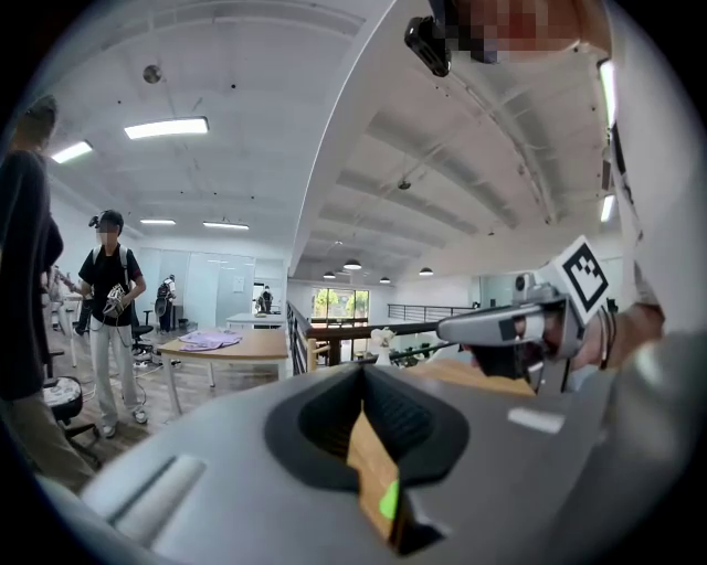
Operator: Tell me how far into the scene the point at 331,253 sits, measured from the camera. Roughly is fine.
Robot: Approx. 21 ft.
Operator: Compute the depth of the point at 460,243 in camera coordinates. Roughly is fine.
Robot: Approx. 19 ft.
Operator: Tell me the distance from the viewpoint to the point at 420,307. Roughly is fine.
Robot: Approx. 22 ft.
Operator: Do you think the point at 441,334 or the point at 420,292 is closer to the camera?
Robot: The point at 441,334.
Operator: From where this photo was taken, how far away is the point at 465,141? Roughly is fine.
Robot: Approx. 6 ft.
